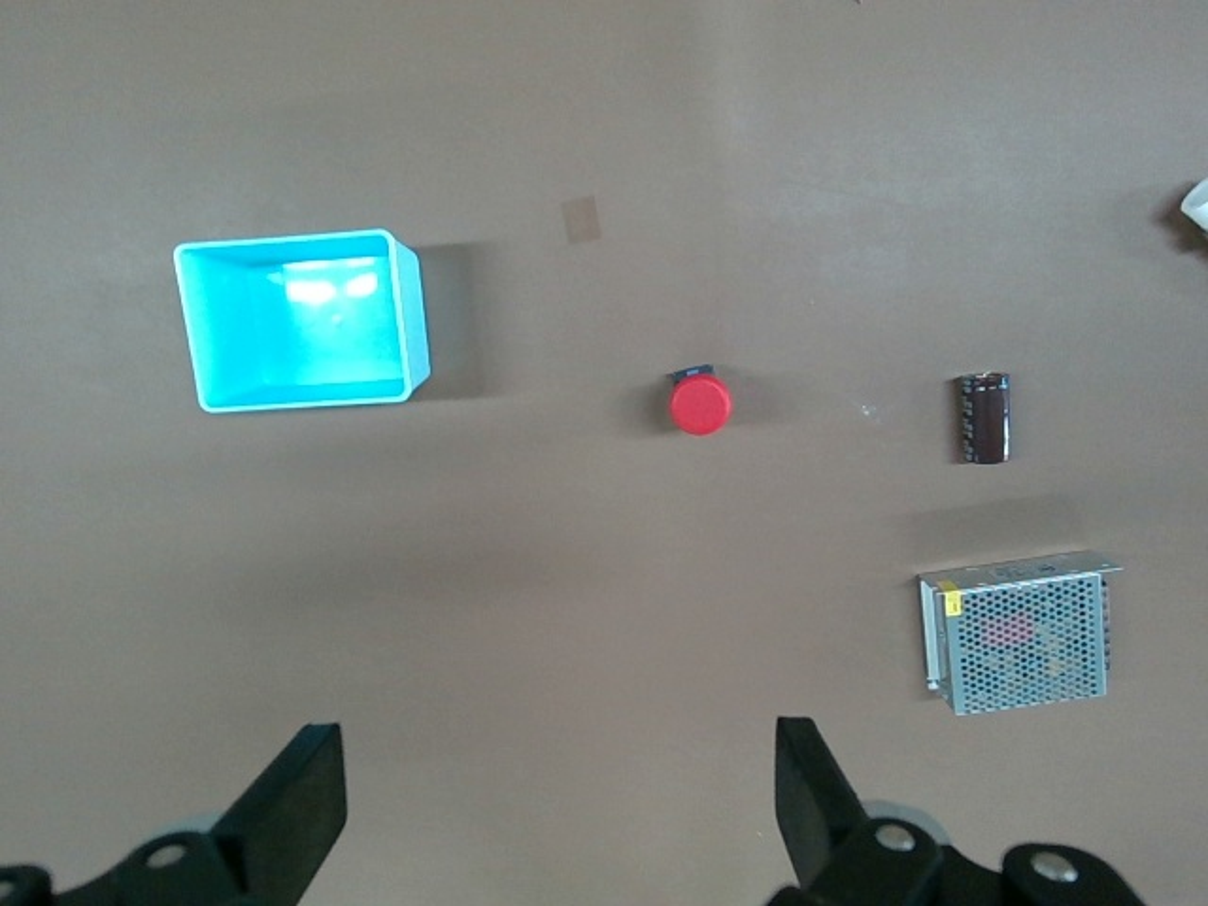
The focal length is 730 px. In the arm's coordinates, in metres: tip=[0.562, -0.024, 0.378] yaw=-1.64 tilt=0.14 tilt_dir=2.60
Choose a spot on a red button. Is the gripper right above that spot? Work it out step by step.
Red button: pixel (703, 404)
Going straight down, the gripper lands at: (630, 432)
Error right in the picture: about 0.049 m
Error up in the picture: about 0.030 m
Picture right, in the arm's axes = (cos(yaw), sin(yaw)) = (cos(-1.64), sin(-1.64)) = (-0.069, -0.998)
Picture up, in the arm's axes = (-sin(yaw), cos(yaw)) = (0.998, -0.069)
Move = error right * picture right + error up * picture up = 0.049 * (-0.069, -0.998) + 0.030 * (0.998, -0.069) = (0.027, -0.051) m
New position = tip + move = (0.562, -0.024) + (0.027, -0.051) = (0.589, -0.075) m
Distance to move = sqrt(0.027^2 + (-0.051)^2) = 0.058 m
Lined up (within 0.02 m)? 0.058 >= 0.02, so no
